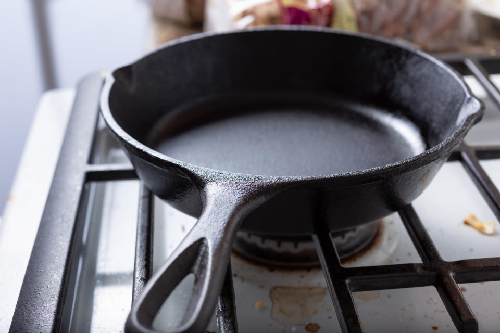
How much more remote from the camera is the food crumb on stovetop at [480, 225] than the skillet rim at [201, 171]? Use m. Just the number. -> 0.121
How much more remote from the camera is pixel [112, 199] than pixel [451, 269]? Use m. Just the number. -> 0.106
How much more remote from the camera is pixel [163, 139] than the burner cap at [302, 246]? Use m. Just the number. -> 0.080
